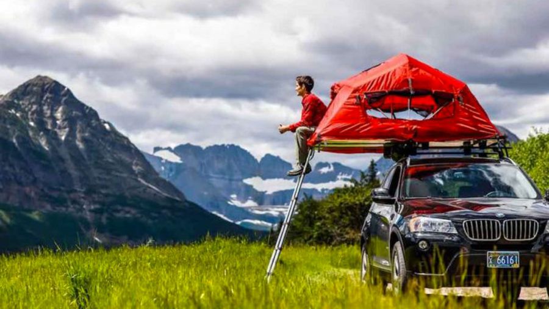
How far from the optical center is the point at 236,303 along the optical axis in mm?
6441

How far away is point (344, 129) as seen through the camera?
12.0m

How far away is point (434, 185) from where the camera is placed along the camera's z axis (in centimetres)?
1090

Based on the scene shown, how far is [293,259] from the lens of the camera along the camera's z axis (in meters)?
17.1

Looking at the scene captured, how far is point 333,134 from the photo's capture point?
12055 millimetres

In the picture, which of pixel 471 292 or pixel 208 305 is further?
pixel 471 292

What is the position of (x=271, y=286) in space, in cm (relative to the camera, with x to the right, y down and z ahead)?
(-4, 140, 803)

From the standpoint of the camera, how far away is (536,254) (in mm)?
9289

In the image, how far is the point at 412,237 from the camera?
31.1 feet

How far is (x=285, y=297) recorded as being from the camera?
7.14 metres

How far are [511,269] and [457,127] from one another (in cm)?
363

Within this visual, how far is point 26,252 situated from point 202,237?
12.8 feet

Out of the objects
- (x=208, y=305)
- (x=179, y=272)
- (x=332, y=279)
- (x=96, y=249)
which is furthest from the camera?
(x=96, y=249)

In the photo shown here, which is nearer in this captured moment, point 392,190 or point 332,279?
point 332,279

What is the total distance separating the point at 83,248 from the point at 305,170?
480 cm

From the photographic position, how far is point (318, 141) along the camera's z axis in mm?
12125

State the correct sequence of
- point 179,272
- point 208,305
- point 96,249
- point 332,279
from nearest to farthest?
point 208,305 < point 332,279 < point 179,272 < point 96,249

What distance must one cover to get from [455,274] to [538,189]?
8.71 feet

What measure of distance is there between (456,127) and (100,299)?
6.77m

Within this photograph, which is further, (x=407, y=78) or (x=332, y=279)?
(x=407, y=78)

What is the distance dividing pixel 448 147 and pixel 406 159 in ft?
3.92

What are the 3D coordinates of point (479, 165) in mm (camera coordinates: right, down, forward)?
(3095, 161, 11391)

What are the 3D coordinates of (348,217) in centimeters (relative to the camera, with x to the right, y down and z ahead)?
(676, 570, 6869)
